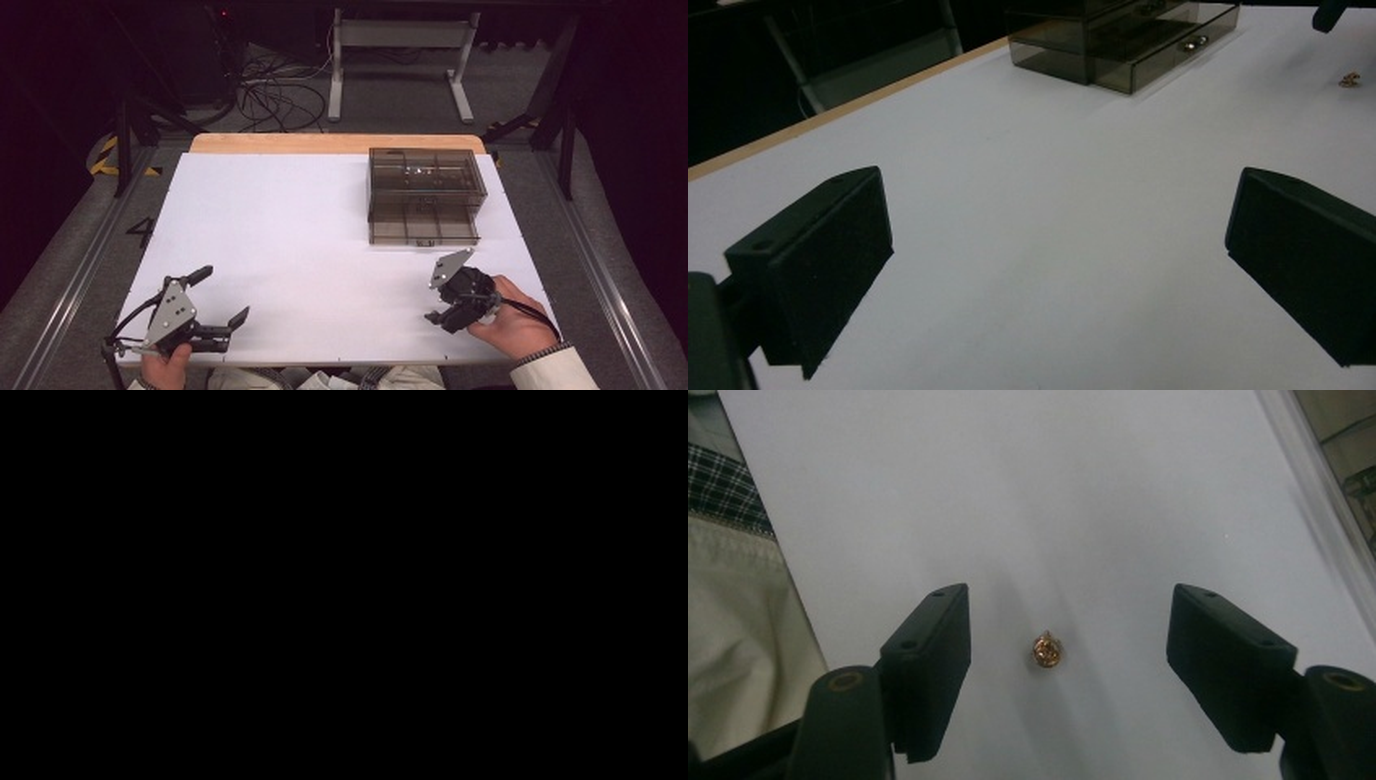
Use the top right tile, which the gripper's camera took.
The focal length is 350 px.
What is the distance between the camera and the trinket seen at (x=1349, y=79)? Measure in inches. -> 12 inches
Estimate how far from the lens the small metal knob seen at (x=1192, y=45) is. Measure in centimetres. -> 39 centimetres
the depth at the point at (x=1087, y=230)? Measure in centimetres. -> 23 centimetres
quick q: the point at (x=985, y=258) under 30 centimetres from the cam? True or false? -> true
